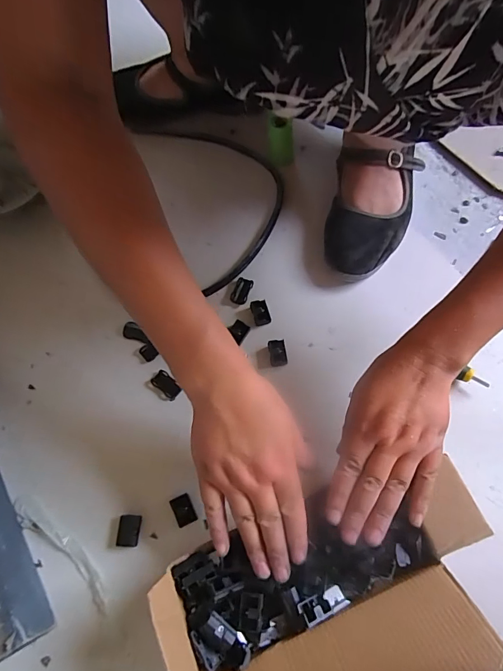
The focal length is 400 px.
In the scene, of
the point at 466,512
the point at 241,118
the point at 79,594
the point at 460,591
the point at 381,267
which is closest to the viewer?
the point at 460,591

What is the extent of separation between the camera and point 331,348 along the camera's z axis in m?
0.45

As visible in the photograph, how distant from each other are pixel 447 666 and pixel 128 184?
15.54 inches

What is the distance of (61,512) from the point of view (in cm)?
40.0

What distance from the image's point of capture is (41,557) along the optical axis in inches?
15.30

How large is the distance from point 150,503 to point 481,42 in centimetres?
41.5

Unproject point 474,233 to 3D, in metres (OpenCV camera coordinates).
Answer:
(0.288, -0.131, 0.504)

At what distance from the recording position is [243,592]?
32.7 centimetres

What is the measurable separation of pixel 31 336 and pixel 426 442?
1.487ft

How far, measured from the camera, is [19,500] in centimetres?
40.6

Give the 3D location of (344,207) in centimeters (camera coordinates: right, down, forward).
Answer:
(11.3, -15.2, 48.5)

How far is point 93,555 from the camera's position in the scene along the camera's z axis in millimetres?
384

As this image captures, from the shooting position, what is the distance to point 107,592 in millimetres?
368

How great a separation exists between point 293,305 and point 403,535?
26.7 centimetres

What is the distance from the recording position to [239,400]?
1.014 ft

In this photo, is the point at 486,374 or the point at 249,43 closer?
the point at 249,43

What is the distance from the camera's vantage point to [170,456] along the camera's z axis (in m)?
0.41

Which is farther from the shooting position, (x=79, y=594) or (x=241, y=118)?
(x=241, y=118)

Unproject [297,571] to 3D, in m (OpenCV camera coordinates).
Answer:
(0.039, 0.201, 0.322)

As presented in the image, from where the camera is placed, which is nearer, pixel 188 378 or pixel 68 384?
pixel 188 378

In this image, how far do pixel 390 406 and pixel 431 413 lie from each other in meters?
0.04

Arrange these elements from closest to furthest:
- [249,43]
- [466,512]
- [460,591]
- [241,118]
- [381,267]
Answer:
[249,43] < [460,591] < [466,512] < [381,267] < [241,118]

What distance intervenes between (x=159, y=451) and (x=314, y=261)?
28.6cm
